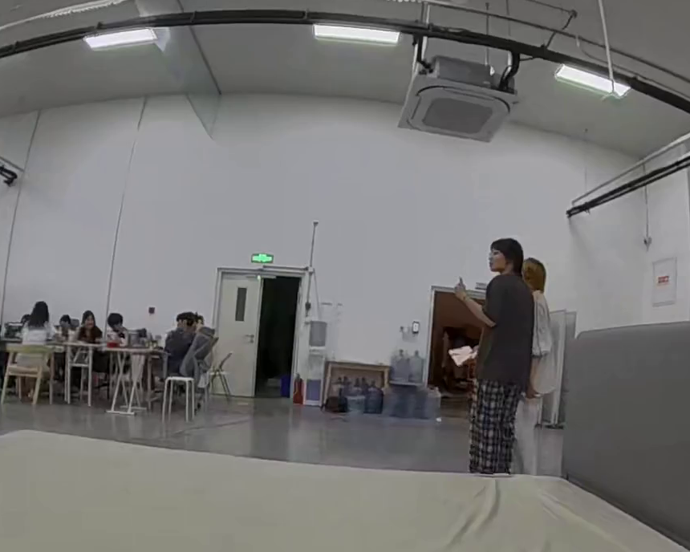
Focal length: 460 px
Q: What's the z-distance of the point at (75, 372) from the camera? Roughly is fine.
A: 5.3 m
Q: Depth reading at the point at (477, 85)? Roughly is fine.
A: 3.9 m
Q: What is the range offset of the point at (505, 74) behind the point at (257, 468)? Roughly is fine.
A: 2.6 m
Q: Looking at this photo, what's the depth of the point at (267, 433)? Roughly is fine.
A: 4.5 m
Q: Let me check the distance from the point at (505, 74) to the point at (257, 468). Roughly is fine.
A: 4.0 m
